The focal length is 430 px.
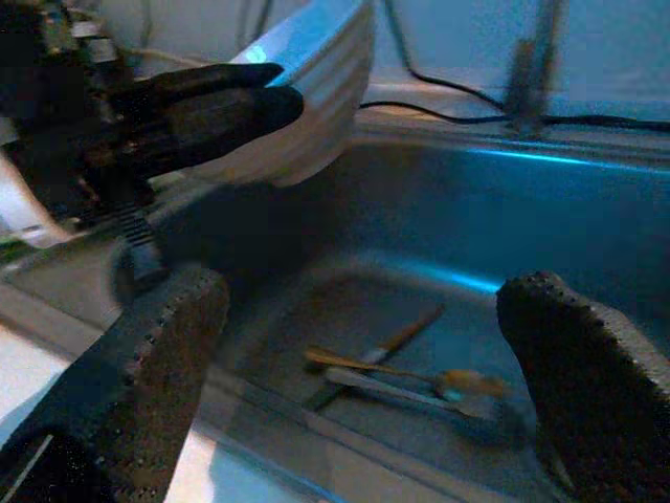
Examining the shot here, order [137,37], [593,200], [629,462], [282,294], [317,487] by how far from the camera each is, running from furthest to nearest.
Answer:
[137,37] → [282,294] → [593,200] → [317,487] → [629,462]

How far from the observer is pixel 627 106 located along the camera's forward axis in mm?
431

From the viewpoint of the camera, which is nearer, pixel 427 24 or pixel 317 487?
pixel 317 487

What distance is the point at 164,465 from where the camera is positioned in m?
0.07

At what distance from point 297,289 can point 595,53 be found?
0.40 meters

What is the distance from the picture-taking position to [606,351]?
0.07 m

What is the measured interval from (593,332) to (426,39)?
496mm

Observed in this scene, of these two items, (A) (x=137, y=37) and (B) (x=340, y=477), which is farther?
(A) (x=137, y=37)

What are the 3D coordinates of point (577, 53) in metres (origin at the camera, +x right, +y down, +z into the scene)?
(0.251, -0.199, 0.435)

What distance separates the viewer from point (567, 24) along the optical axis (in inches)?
16.67

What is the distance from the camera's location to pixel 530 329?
89 mm

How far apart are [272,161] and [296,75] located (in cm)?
5.4

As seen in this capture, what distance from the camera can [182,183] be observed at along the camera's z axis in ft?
1.26

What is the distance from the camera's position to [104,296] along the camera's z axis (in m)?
0.25

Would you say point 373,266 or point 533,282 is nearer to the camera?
point 533,282

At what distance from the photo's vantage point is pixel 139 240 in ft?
0.72

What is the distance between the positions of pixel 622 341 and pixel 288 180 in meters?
0.24

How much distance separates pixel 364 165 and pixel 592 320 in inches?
16.67

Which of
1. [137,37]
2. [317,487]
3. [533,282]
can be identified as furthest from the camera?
[137,37]

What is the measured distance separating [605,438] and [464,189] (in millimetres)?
406

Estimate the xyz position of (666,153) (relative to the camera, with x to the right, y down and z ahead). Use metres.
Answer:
(0.297, -0.082, 0.376)

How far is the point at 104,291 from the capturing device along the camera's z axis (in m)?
0.25

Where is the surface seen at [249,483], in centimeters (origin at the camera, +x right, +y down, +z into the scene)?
(-3.1, 8.4, 14.7)
